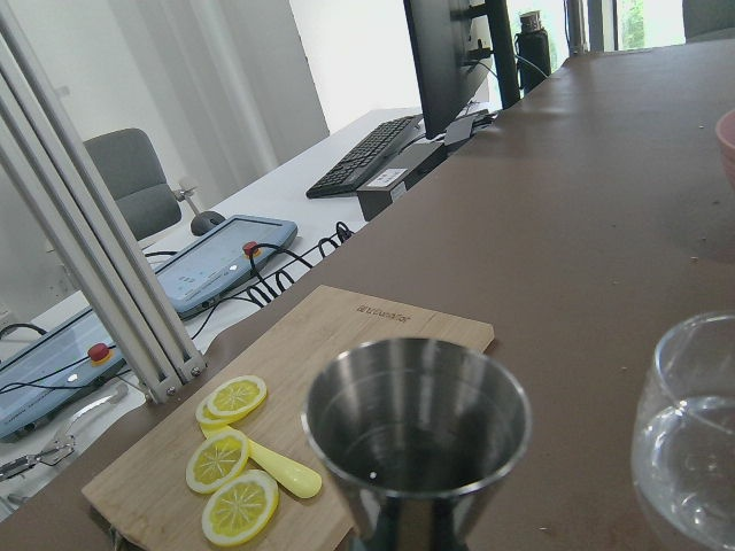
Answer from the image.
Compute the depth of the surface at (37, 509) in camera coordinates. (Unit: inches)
19.5 inches

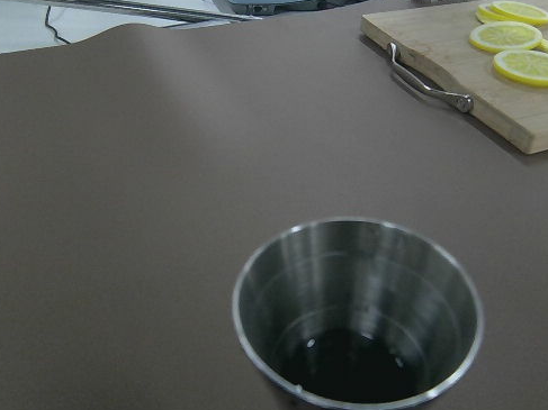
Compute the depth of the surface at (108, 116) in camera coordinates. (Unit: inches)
15.2 inches

